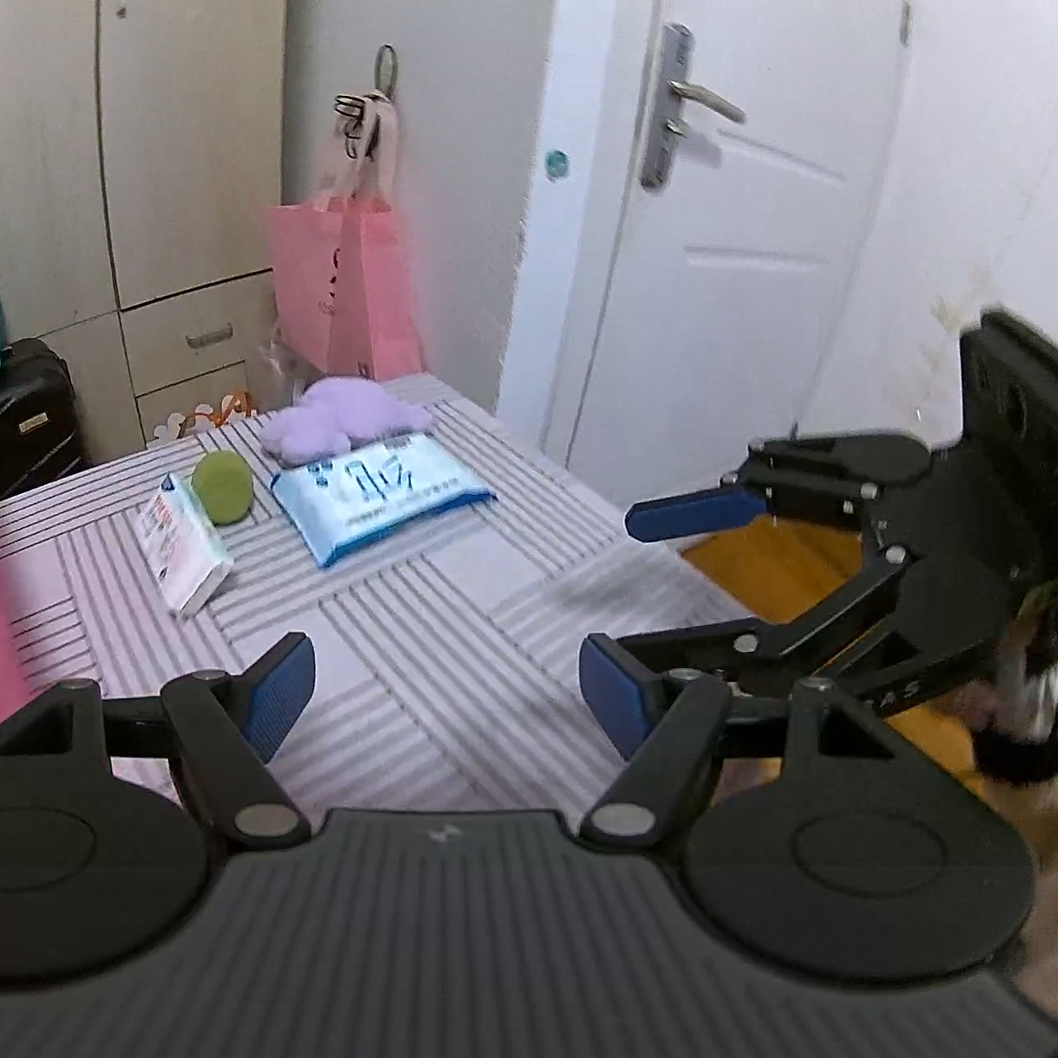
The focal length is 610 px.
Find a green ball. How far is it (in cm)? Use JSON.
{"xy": [222, 489], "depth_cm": 35.1}
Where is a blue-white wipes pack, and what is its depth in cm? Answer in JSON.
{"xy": [377, 497], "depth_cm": 37.3}
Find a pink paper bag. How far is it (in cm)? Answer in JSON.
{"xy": [352, 277], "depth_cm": 77.9}
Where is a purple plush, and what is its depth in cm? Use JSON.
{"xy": [344, 416], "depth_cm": 41.6}
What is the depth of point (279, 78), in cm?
88.3
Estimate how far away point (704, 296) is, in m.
0.827
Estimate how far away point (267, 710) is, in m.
0.109
